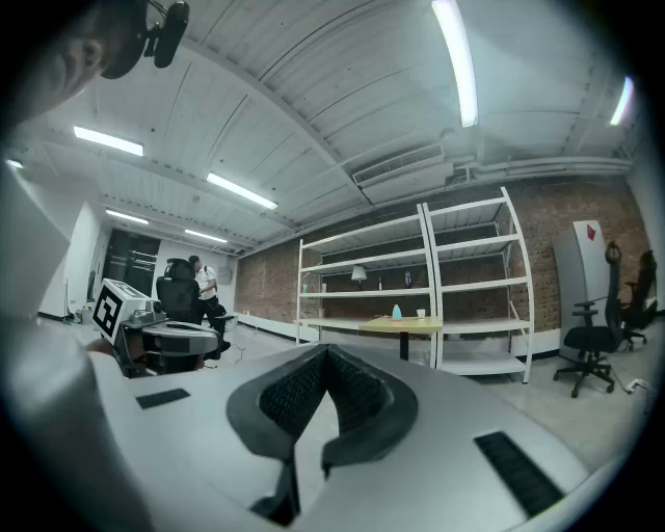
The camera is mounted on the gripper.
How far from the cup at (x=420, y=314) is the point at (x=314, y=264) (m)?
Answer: I get 2.441 m.
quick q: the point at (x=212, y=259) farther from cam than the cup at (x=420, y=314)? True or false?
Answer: True
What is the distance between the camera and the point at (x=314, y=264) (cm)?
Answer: Approximately 332.8 cm.
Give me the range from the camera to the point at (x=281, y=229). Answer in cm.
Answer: The point at (x=281, y=229) sits about 418.8 cm away.
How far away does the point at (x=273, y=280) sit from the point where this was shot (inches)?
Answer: 162.3 in or so.
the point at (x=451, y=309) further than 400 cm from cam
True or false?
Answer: False
